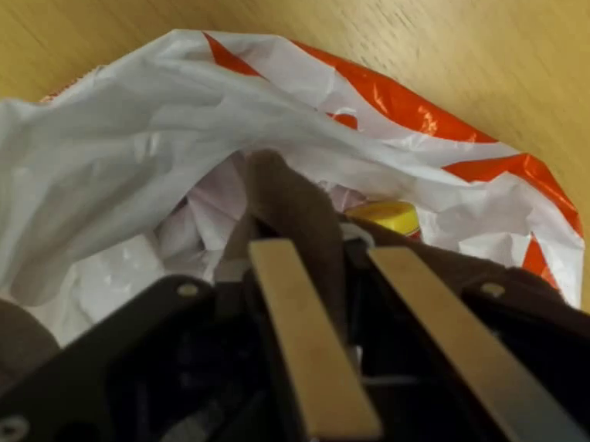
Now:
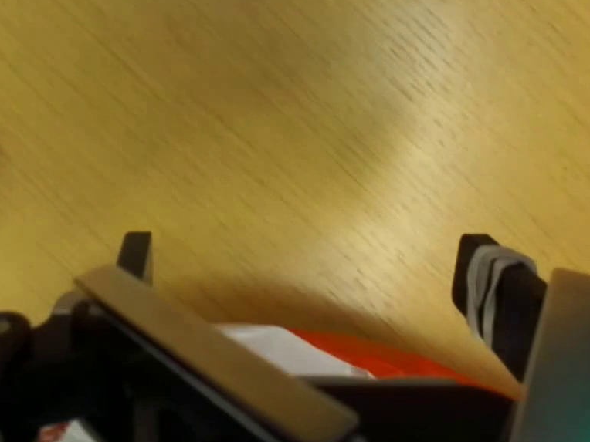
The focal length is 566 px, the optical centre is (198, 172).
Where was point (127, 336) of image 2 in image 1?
on the gripper
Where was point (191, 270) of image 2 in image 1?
[202, 2]
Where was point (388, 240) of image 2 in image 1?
out of view
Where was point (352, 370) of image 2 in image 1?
[329, 74]
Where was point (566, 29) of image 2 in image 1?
out of view
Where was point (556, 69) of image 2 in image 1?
out of view
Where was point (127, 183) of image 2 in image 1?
out of view
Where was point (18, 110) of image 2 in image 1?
out of view
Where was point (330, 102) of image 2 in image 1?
out of view
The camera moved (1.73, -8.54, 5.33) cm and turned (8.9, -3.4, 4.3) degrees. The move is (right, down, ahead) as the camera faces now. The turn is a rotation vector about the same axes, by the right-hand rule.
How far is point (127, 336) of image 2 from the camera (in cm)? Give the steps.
Same point in image 1: it moves with the camera, so can't triangulate
Depth by eye ≈ 10.2 cm
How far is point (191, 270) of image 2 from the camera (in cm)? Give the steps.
Same point in image 1: (202, 2)
Lens distortion: small
With the camera's turn undone = (202, 2) rotated by (-8.9, 3.4, -4.3) degrees = (226, 93)
Parallax in y = 93 - 270 = -177 px
Pixels from centre = 93 - 172 = -79 px
Depth = (focal length · move down - pixels from centre · move ahead) / parallax = (566 · (-8.54) - (-79) · 5.33) / (-177) = (-4833.64 - (-421.07)) / (-177) = -4412.57 / (-177) = 24.9 cm
